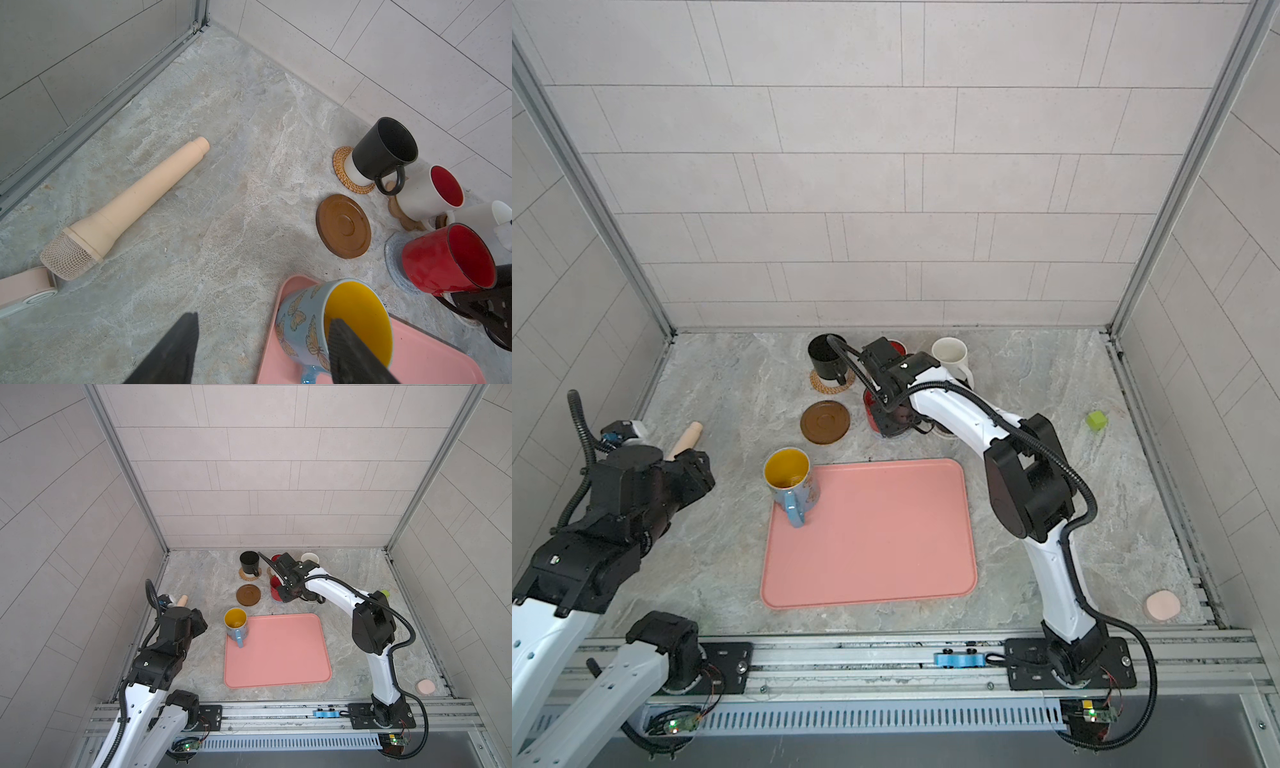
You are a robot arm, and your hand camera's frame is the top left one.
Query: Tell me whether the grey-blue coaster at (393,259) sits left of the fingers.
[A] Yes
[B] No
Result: [B]
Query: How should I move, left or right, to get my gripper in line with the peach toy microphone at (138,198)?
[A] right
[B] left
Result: [B]
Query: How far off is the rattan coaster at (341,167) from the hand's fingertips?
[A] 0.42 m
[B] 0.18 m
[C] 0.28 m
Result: [A]
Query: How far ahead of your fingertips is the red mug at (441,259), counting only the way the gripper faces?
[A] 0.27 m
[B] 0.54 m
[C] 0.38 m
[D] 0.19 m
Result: [D]
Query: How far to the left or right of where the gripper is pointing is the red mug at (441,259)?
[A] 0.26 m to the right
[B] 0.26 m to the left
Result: [A]
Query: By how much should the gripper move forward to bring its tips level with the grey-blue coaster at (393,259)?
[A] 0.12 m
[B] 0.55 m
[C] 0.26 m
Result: [C]
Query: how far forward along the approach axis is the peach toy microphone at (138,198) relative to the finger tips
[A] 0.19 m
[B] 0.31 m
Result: [A]
